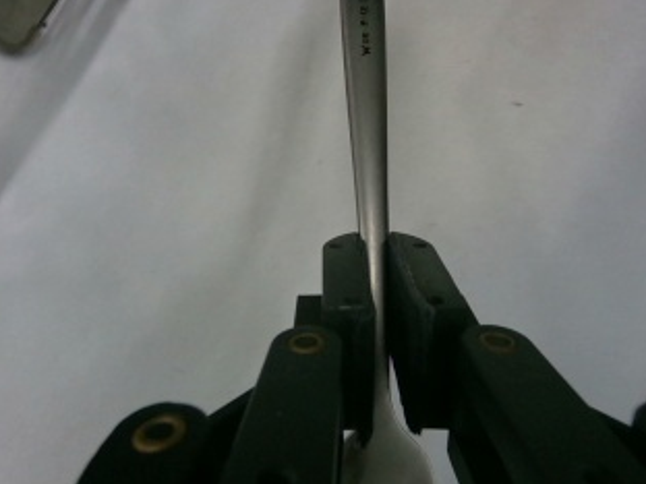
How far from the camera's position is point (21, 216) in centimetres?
16.6

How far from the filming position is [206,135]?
0.17 metres

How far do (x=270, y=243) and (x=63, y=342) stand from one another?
8.1cm

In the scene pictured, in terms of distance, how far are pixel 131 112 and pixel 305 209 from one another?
7.5 cm

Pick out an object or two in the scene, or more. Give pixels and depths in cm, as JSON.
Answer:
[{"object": "handle", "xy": [369, 116], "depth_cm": 9.4}]

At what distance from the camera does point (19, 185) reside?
0.547 feet

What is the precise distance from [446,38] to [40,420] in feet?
0.67

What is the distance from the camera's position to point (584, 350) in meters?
0.16

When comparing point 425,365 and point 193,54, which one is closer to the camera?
point 425,365

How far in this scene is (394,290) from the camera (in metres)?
0.08

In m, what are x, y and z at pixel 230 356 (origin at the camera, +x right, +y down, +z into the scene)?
(-0.032, 0.040, 0.158)

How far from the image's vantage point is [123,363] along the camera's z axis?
159 millimetres

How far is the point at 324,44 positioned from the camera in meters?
0.17

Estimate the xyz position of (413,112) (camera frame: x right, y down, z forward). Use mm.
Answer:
(34, -49, 167)

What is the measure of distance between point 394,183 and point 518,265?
0.177 feet

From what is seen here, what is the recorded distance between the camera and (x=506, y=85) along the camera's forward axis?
168 mm

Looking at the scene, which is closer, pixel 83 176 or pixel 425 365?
pixel 425 365
